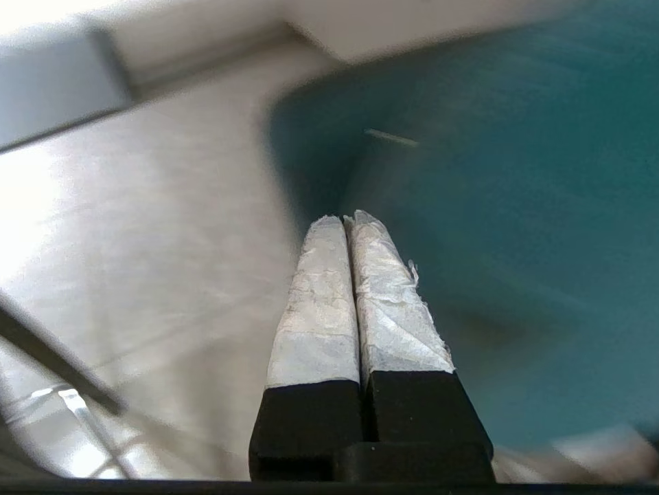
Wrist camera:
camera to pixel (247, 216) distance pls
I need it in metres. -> 1.270 metres
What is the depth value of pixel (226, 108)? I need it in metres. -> 1.663 metres
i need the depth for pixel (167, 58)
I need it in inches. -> 68.8 inches
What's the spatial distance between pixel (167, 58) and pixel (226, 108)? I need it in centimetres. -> 35.7 centimetres
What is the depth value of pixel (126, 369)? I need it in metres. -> 0.962 metres
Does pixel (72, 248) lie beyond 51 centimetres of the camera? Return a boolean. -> true
